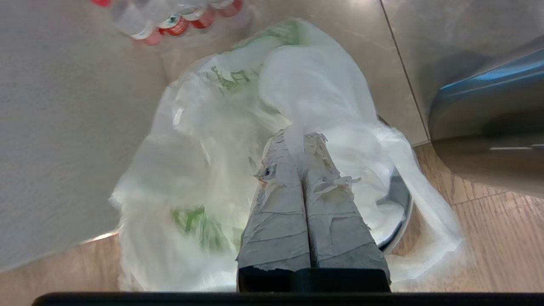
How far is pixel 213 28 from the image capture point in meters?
0.61

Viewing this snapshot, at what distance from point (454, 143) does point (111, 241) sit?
820 millimetres

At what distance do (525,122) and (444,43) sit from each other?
327 mm

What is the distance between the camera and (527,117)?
275mm

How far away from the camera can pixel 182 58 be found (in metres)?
0.68

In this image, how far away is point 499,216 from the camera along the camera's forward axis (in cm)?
50.5

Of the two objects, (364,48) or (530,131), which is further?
(364,48)

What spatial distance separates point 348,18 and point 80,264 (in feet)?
3.05

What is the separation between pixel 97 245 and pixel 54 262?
0.16 metres

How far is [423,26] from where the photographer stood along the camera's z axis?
1.793 ft

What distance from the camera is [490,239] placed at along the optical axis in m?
0.51

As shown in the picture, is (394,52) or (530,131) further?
(394,52)

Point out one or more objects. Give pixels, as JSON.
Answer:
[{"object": "trash bag", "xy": [238, 127]}]

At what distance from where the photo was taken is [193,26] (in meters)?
0.59

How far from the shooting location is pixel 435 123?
502mm

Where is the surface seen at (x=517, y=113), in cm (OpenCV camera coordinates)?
(26.0, -4.2, 28.8)

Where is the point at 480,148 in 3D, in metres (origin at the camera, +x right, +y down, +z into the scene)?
(0.290, -0.006, 0.378)
